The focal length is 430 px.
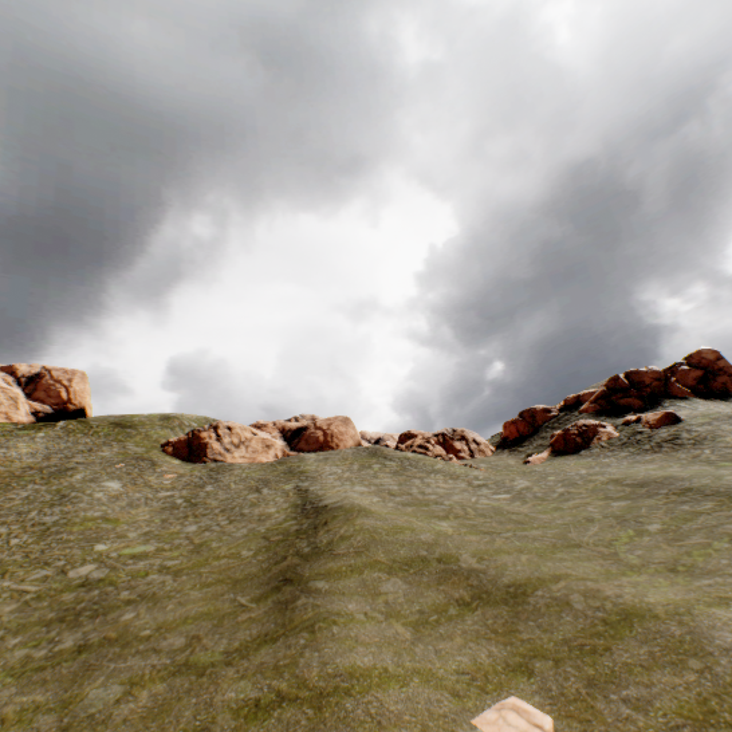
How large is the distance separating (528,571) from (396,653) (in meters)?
6.29

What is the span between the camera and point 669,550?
15393 mm

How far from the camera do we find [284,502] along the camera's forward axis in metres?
29.9

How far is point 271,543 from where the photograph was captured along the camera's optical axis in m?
22.2

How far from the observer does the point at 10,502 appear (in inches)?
1334

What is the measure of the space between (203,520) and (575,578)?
943 inches

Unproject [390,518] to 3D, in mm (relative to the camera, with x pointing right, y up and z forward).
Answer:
(1314, -7964, 21636)

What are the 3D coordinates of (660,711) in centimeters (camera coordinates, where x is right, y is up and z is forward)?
(578, -681, 773)

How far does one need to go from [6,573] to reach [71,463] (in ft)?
90.2

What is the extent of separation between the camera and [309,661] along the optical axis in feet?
34.7

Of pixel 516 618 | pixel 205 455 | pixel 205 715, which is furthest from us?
pixel 205 455

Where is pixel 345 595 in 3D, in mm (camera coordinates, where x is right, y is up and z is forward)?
(-688, -7934, 14272)

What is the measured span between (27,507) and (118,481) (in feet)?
24.4

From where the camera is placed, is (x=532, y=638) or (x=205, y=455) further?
(x=205, y=455)

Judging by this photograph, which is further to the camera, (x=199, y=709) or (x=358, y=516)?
(x=358, y=516)

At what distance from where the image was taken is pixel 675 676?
333 inches

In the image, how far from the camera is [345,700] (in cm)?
879

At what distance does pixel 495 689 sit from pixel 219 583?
12725mm

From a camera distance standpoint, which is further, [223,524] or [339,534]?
[223,524]

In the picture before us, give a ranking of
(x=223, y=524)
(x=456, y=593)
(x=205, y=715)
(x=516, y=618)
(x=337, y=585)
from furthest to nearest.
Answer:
(x=223, y=524) → (x=337, y=585) → (x=456, y=593) → (x=516, y=618) → (x=205, y=715)

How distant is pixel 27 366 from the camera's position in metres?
71.8

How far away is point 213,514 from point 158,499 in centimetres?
875

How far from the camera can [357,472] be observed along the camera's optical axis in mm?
37652
